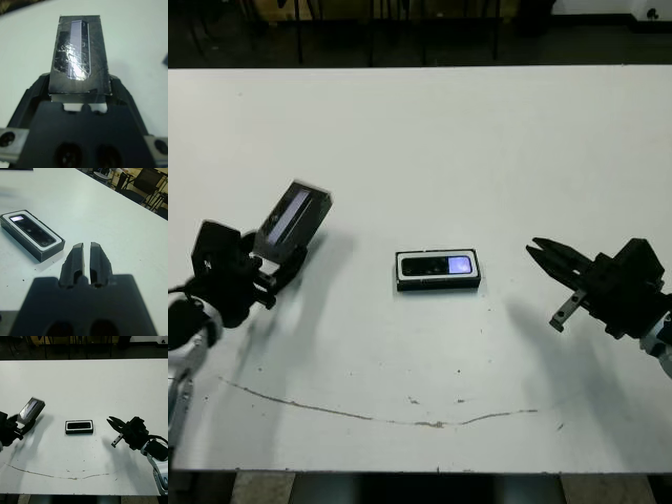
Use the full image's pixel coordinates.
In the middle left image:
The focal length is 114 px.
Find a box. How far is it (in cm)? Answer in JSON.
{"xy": [50, 252], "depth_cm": 17.8}
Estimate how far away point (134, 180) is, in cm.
233.3
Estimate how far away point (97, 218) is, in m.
0.329
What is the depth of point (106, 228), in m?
0.305
